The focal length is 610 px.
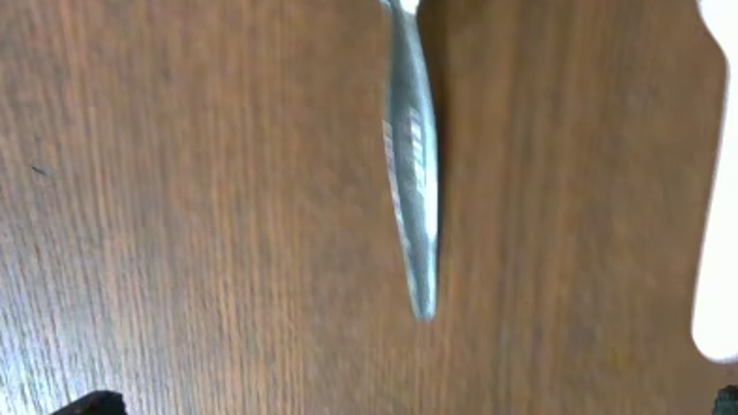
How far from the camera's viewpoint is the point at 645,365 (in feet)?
0.630

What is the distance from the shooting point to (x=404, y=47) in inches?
6.00

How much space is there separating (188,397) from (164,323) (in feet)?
0.080

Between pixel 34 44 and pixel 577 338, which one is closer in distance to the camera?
pixel 34 44

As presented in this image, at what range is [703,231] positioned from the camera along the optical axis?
17.8 centimetres

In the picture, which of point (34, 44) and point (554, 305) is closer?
point (34, 44)

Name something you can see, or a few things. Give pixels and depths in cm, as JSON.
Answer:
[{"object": "spoon", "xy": [408, 111], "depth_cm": 15.8}]

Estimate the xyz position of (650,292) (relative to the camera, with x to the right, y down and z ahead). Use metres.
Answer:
(0.088, 0.026, 0.183)

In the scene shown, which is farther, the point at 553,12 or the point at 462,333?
the point at 462,333

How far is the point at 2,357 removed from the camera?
17.2 centimetres

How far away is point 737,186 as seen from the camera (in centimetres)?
17.3

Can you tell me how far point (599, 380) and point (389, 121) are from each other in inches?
4.34

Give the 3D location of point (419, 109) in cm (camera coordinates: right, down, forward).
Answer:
(1.3, -2.5, 15.8)

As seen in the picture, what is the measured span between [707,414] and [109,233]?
7.82 inches

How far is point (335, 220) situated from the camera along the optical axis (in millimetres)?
166

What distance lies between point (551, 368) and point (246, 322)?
95 millimetres

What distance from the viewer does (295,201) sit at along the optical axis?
16.4cm

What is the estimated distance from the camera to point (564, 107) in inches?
6.37
